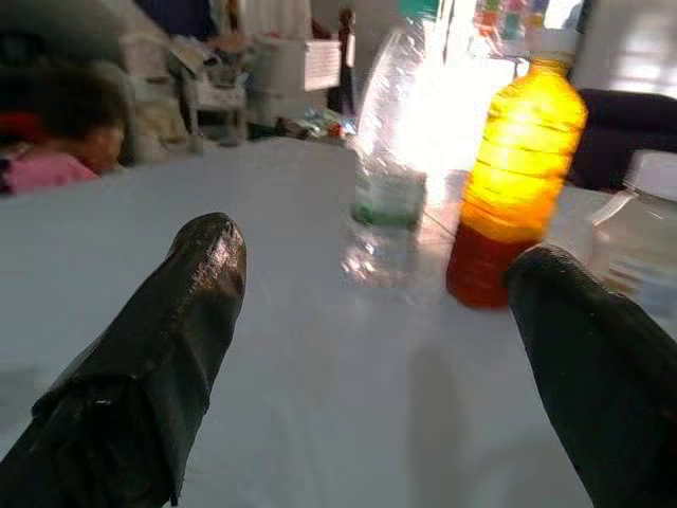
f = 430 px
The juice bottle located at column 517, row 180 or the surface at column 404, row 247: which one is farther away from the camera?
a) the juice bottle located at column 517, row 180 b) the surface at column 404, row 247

b

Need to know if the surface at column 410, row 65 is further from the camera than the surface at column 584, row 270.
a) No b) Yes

b

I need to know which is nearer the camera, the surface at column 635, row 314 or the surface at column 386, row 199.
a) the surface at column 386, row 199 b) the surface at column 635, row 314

b

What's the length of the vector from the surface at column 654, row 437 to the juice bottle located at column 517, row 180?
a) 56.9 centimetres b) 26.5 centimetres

b

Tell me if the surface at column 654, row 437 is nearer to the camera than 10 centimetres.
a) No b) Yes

b

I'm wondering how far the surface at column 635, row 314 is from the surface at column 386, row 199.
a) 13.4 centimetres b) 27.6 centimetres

b

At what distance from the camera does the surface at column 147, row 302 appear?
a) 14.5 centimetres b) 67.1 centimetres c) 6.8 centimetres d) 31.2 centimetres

c

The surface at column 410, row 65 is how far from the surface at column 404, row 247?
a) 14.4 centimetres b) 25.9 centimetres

a

